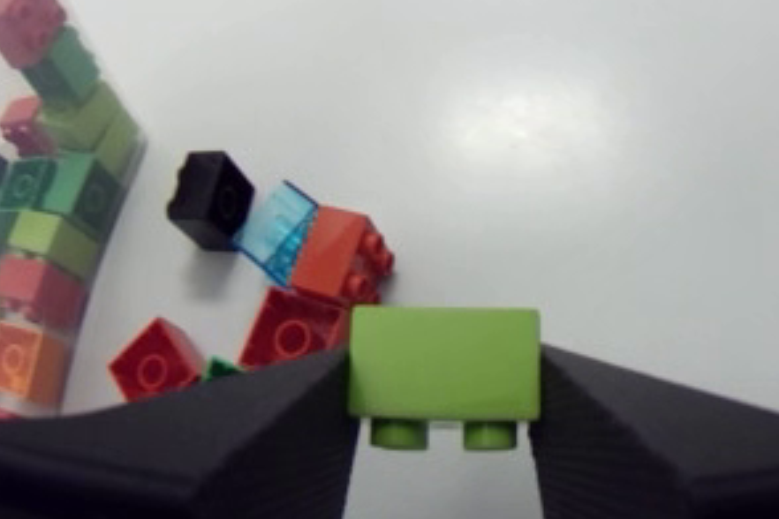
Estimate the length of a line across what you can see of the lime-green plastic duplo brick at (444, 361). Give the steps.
True size ≈ 1.9 cm
Edges: (443, 418), (446, 307)
Size in the image = √((446 - 443)² + (418 - 307)²) = 111 px
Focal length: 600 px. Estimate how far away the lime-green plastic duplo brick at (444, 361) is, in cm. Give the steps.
Depth = focal length · true size / size in the image = 600 · 1.9 / 111 = 10.3 cm
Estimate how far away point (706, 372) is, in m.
0.190
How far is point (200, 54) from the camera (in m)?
0.312
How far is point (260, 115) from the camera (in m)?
0.280
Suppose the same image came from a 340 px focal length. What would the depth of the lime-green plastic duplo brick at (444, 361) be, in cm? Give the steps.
Depth = focal length · true size / size in the image = 340 · 1.9 / 111 = 5.8 cm
